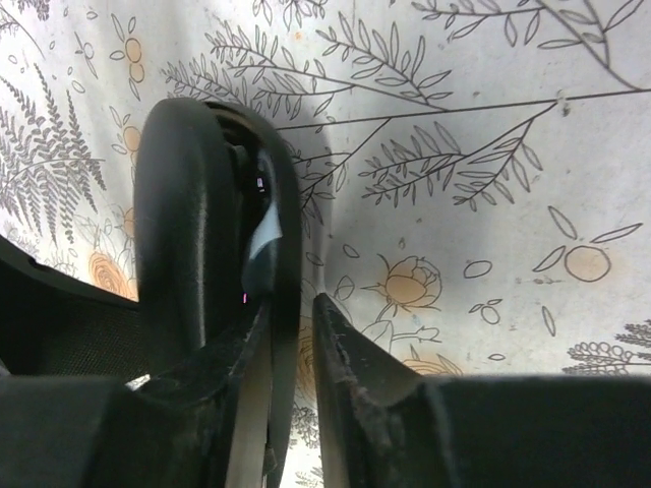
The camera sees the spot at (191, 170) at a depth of 12.1 cm.
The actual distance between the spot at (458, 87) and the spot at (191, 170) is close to 7.3 cm.
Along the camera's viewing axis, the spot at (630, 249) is 10.3 cm out.
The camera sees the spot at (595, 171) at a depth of 10.1 cm.
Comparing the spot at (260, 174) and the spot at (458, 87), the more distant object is the spot at (260, 174).
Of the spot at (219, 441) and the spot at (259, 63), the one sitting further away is the spot at (259, 63).
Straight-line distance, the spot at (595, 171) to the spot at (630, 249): 1.9 cm.
